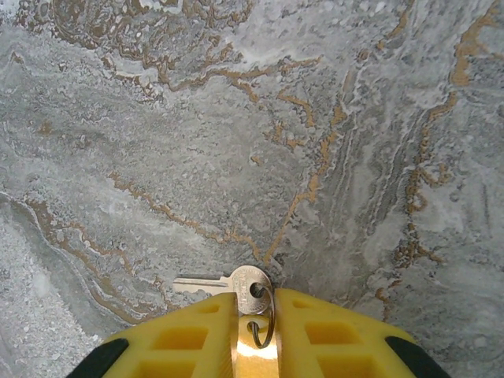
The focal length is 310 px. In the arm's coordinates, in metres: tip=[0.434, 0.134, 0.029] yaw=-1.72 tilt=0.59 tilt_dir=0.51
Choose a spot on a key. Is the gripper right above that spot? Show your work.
Key: pixel (242, 279)
Where the gripper would land: (267, 295)
Error right in the image ≈ -0.009 m
Error up in the image ≈ 0.005 m
Image right, in the arm's axes = (cos(yaw), sin(yaw)) = (cos(-1.72), sin(-1.72)) = (-0.149, -0.989)
Image up, in the arm's axes = (-sin(yaw), cos(yaw)) = (0.989, -0.149)
Move = error right × image right + error up × image up = -0.009 × (-0.149, -0.989) + 0.005 × (0.989, -0.149) = (0.006, 0.008) m
Target = tip + move = (0.434, 0.134) + (0.006, 0.008) = (0.440, 0.142) m
Length of the move = √(0.006² + 0.008²) = 0.010 m
Lined up (within 0.02 m)? 0.010 < 0.02, so yes
